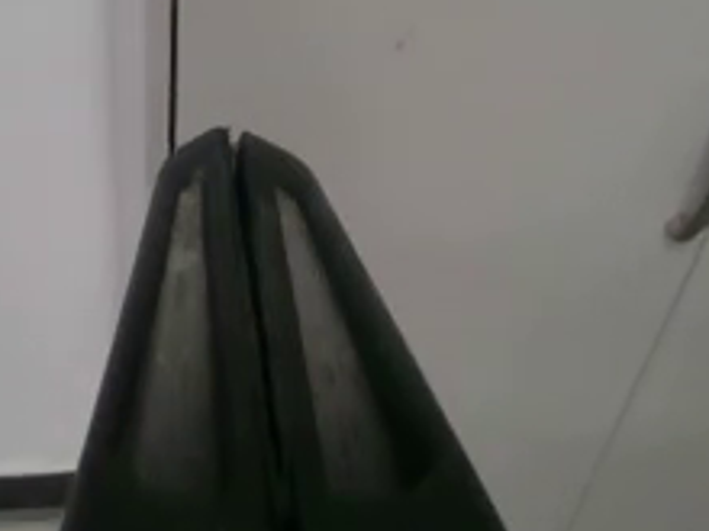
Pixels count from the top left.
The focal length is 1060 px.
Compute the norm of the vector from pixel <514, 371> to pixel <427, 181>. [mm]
Just about 161 mm.

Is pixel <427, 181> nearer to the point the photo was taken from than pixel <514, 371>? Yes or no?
Yes

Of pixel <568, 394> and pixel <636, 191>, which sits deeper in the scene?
That's pixel <568, 394>.

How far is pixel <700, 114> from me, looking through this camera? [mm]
506 mm, roughly.

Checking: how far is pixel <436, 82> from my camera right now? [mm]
Roughly 451 mm.

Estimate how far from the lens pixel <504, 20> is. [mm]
Pixel <504, 20> sits about 439 mm away.

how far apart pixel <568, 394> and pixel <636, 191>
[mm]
Somewhere around 151 mm.

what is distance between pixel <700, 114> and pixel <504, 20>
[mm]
Looks like 119 mm.

